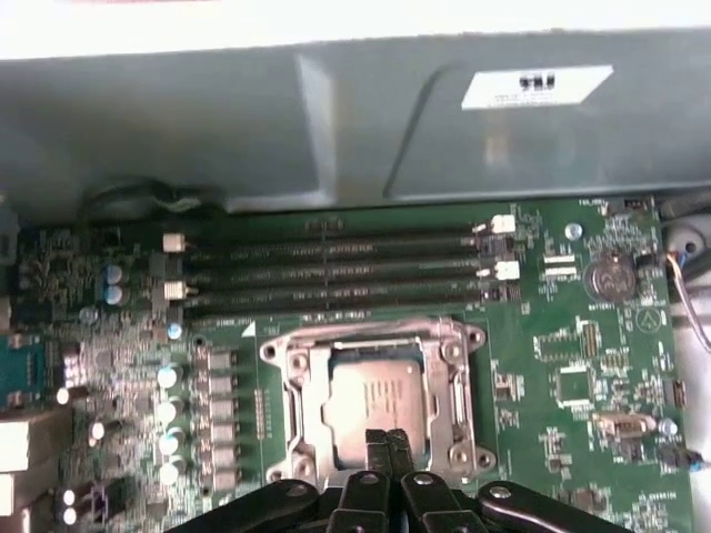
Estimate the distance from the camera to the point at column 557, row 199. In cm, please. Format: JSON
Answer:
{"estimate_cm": 21.2}
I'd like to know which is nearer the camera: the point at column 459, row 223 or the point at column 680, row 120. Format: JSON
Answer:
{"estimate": "point at column 680, row 120"}
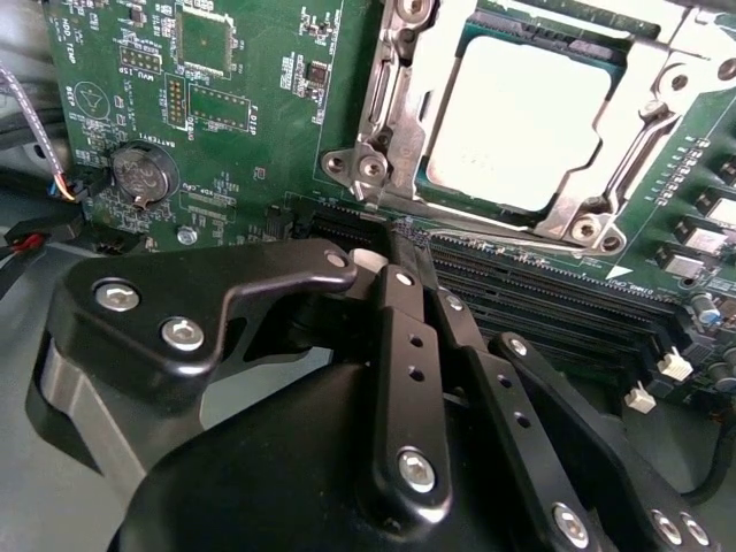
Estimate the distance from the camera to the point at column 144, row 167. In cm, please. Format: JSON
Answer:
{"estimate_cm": 15.6}
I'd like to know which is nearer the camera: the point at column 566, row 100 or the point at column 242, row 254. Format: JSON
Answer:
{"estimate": "point at column 242, row 254"}
